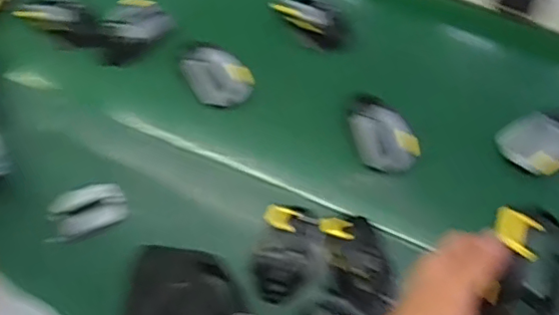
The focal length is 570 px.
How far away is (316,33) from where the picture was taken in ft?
2.69

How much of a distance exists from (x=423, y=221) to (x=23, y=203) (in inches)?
26.00

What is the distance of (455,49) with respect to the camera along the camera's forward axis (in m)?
0.91

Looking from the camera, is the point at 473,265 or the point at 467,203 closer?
the point at 473,265

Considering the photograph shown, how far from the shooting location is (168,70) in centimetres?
81.1

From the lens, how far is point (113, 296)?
2.393ft

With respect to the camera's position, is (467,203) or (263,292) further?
(467,203)

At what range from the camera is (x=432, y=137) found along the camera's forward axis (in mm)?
990

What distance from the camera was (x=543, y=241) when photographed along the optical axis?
423 mm

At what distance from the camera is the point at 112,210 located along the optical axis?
0.73 m

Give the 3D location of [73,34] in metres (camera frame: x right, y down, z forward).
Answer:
(-0.294, -0.175, 0.808)

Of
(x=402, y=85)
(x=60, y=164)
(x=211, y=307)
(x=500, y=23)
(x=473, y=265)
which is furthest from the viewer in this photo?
(x=402, y=85)

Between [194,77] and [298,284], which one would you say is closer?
[298,284]

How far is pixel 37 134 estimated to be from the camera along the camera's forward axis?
76.1 centimetres

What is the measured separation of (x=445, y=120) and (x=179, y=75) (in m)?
0.46

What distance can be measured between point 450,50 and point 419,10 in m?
0.08

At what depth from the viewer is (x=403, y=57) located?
0.94m

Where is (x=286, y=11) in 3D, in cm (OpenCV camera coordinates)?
(0.9, -20.9, 81.3)

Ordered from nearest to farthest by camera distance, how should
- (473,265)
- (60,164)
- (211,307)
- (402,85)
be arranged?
(473,265) < (211,307) < (60,164) < (402,85)

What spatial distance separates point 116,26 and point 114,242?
30.9 centimetres

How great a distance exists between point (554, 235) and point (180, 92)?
546 millimetres

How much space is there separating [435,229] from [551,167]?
31.4 cm

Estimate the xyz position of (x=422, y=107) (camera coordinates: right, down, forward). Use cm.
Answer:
(24.6, -8.5, 97.4)
